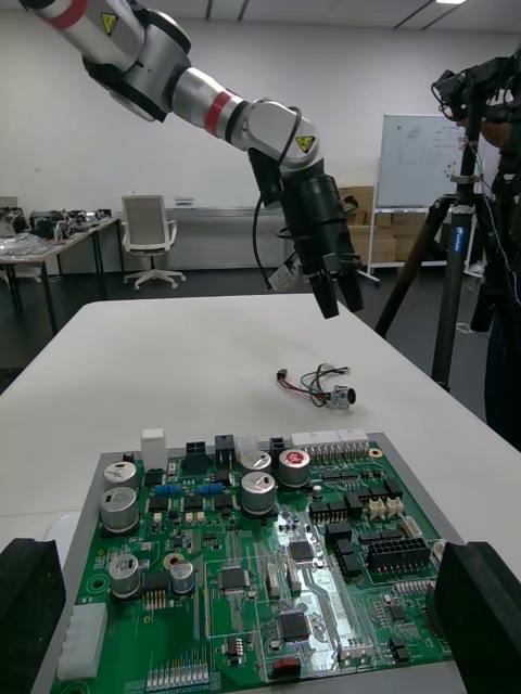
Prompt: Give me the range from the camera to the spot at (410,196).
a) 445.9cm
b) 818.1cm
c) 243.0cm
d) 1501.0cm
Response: a

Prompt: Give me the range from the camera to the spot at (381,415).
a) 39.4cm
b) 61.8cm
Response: b

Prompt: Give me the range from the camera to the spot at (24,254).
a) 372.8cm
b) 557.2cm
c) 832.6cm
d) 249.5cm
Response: d

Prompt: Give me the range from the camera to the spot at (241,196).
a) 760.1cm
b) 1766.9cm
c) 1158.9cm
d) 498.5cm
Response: d

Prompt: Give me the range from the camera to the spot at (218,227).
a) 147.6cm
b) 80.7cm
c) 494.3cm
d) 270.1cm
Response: c

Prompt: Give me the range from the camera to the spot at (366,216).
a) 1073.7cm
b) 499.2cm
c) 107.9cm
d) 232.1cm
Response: b

